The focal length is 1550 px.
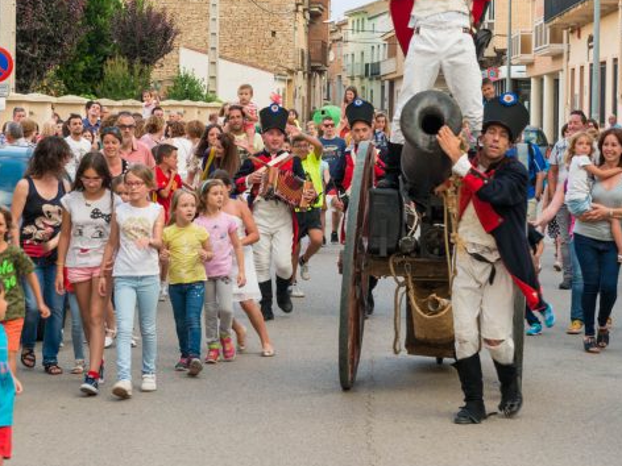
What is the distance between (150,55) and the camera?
51.9 metres

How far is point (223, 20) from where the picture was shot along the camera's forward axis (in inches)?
2855

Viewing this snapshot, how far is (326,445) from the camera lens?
27.1 ft

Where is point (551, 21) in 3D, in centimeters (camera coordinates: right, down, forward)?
(797, -702, 5150)

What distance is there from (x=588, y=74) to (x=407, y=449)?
4232 centimetres

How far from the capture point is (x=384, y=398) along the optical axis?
9.78 meters

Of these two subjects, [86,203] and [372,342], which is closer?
[86,203]

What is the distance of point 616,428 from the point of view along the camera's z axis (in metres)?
8.92

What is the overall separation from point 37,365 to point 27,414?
6.83ft

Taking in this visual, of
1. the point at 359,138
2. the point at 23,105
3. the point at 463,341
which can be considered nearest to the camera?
the point at 463,341

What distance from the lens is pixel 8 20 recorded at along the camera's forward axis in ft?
75.9

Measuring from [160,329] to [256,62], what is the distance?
2419 inches

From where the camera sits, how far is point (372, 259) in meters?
9.74

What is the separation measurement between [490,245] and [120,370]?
100.0 inches

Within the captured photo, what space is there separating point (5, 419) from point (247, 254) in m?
6.47

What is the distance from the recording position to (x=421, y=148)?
27.8 ft

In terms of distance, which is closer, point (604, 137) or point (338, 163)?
point (604, 137)

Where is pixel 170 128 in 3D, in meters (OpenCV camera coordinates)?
(-1.68, -1.26, 18.47)

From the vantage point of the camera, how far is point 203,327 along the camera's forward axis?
13602mm

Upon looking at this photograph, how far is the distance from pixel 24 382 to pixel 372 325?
153 inches

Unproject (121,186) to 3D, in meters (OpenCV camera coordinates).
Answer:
(-1.25, -0.31, 10.20)

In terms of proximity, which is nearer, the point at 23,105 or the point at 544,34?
the point at 23,105

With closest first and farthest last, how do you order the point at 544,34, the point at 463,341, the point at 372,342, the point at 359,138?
the point at 463,341, the point at 372,342, the point at 359,138, the point at 544,34
